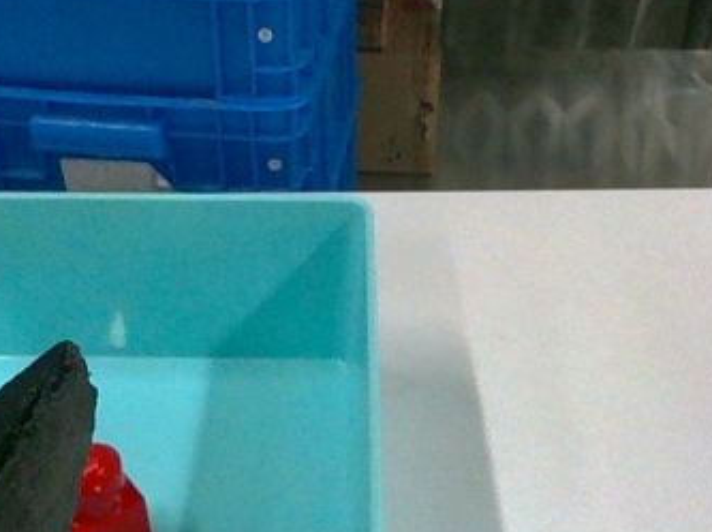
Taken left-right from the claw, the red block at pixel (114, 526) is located 0.107 m to the left.
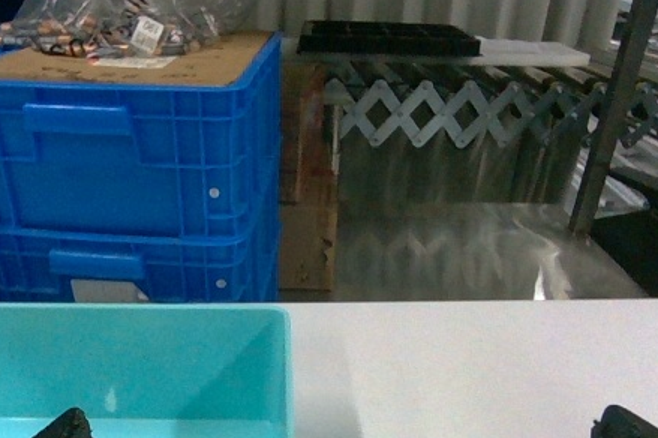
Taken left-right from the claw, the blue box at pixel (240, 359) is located 0.042 m to the left.
